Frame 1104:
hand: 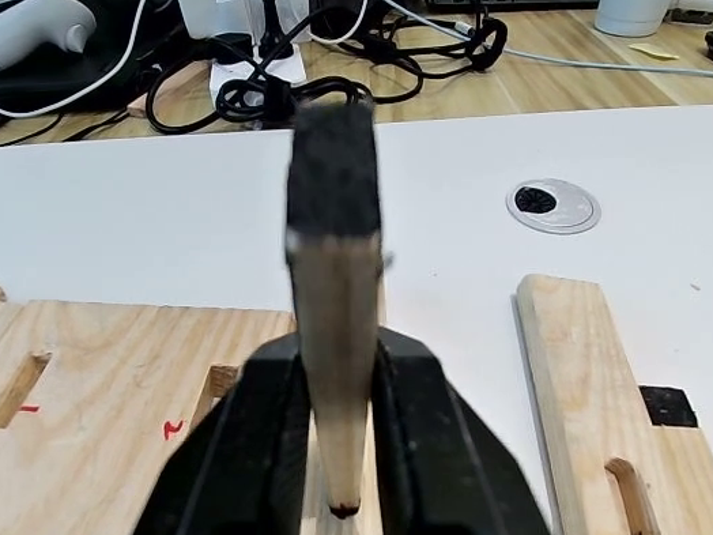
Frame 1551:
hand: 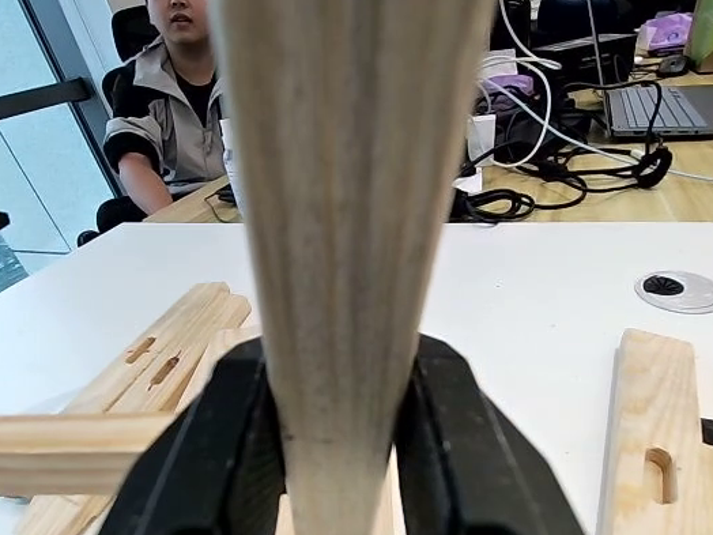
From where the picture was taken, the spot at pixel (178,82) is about 112.1 centimetres away.
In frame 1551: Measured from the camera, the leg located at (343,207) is 5.5 centimetres away.
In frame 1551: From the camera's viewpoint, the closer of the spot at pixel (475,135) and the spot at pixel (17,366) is the spot at pixel (17,366).
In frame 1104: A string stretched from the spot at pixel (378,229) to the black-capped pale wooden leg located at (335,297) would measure 1.3 centimetres.
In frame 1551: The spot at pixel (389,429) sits 7.3 centimetres from the camera.
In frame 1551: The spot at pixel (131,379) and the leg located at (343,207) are 31.4 centimetres apart.
